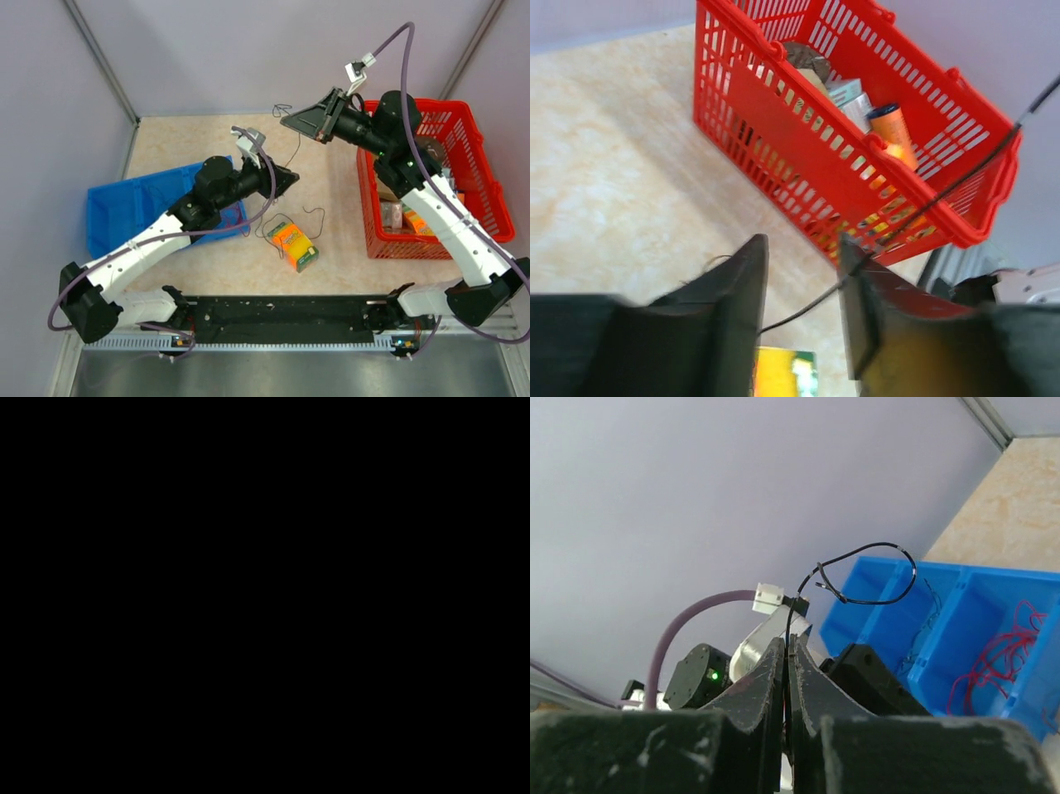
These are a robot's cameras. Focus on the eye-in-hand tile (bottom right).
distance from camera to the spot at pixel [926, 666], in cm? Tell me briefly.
It's about 52.4 cm away.
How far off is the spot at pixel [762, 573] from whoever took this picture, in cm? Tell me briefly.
Around 77.9 cm.
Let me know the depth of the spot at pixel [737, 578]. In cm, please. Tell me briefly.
Its depth is about 76.8 cm.
